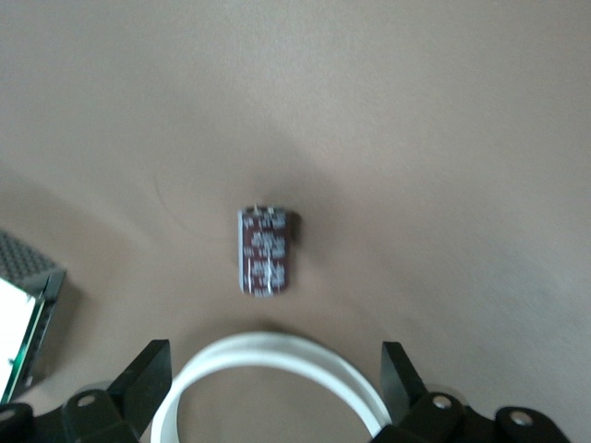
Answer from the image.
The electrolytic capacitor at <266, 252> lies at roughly 19.3 cm from the camera.
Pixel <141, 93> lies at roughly 21.5 cm from the camera.
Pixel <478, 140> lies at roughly 18.9 cm from the camera.
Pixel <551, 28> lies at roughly 17.4 cm from the camera.
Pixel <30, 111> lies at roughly 23.0 cm from the camera.
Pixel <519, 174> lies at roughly 18.9 cm from the camera.
